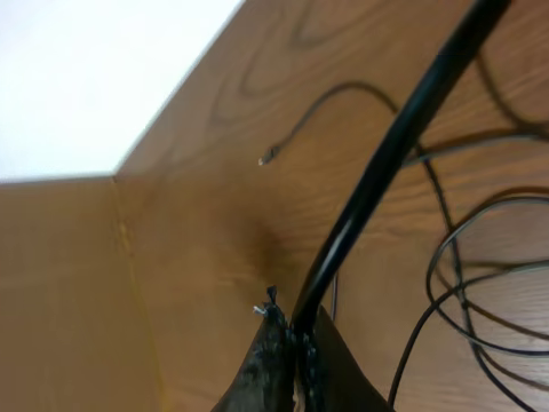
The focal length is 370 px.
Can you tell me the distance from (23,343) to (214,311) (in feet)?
1.440

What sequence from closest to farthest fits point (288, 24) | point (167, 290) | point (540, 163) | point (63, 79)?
point (540, 163) → point (288, 24) → point (63, 79) → point (167, 290)

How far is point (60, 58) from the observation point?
490mm

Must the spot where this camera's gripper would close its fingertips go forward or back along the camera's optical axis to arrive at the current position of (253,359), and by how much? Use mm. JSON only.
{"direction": "back", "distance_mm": 23}

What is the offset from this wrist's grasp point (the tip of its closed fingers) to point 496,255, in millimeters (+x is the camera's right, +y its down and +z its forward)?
(172, 5, 190)

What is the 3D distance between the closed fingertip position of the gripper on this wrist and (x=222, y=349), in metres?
0.600

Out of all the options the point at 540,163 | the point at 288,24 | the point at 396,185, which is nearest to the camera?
the point at 540,163

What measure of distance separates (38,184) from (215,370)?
0.590 meters

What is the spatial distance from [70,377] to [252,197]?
619 millimetres

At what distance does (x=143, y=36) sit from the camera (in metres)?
0.492

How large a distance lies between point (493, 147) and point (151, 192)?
2.211ft

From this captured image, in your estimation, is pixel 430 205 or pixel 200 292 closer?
pixel 430 205

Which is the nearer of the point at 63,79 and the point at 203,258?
the point at 63,79

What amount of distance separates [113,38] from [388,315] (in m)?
0.472

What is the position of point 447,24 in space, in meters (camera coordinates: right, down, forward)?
(0.140, -0.146, 0.290)

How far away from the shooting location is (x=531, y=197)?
262 millimetres

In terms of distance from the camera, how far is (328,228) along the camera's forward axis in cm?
41.9

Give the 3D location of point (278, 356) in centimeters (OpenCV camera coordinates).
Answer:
(0.1, 3.0, 7.3)

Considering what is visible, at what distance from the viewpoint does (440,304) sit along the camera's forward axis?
1.073 feet

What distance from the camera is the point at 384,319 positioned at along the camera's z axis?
0.377 m

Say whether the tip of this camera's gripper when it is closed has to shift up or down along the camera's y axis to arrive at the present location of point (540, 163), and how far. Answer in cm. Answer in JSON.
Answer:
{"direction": "up", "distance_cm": 6.5}

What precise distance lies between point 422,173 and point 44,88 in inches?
20.90

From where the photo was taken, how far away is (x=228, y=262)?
0.595 metres

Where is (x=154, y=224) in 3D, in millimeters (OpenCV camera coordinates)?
(-254, 40, 804)

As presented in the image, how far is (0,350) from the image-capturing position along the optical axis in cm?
75.2

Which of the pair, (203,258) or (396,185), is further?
(203,258)

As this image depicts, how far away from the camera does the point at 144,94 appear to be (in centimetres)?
62.9
